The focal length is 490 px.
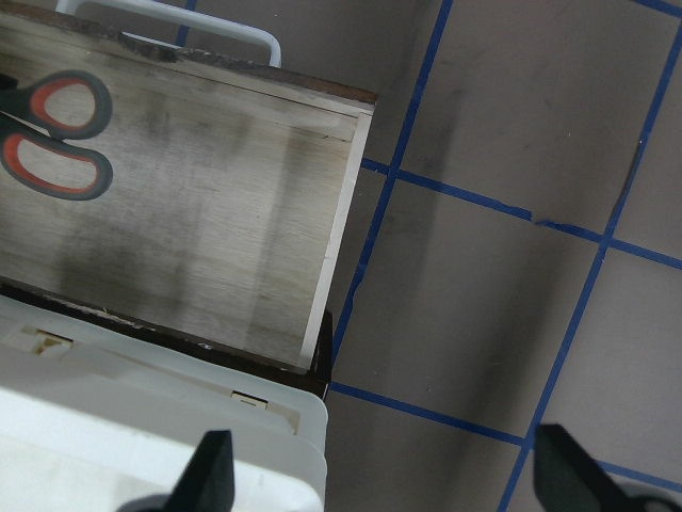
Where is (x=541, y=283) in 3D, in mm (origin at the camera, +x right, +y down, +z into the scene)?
(209, 33, 530)

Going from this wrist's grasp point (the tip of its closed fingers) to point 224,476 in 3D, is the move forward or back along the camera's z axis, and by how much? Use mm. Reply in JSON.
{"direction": "back", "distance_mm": 24}

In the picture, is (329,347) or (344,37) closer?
(329,347)

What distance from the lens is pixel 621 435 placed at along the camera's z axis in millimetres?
552

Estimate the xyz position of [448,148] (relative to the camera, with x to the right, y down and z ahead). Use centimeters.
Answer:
(10.4, -10.8, 51.2)

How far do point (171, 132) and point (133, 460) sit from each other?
0.26 m

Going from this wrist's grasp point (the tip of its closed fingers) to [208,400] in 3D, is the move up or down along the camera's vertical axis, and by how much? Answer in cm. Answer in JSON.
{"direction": "down", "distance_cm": 2.2}

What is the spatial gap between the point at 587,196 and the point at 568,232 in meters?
0.04

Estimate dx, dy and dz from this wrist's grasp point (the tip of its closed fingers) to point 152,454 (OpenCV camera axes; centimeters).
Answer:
(-10.1, 3.3, 6.7)

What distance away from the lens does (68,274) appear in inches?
15.79

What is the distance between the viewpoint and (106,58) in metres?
0.37

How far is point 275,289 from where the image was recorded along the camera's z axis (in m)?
0.40

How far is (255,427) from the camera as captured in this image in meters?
0.26

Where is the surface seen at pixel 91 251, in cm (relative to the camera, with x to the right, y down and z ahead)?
(-20.8, -0.1, 40.0)

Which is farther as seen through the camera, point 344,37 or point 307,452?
point 344,37

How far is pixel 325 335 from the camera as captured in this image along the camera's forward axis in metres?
0.44

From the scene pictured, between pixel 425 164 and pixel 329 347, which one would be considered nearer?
pixel 329 347

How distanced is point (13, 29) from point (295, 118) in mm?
220

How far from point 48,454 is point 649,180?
571 mm

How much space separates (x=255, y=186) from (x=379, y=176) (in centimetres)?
15.9

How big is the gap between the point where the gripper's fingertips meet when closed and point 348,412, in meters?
0.40

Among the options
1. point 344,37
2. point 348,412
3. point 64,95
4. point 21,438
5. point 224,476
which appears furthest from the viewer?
point 348,412

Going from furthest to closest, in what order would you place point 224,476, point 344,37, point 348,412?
point 348,412 → point 344,37 → point 224,476

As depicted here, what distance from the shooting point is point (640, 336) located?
53.9cm

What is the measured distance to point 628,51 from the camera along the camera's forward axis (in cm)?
50.3

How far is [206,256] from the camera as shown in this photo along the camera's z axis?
0.40 m

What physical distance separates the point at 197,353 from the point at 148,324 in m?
0.04
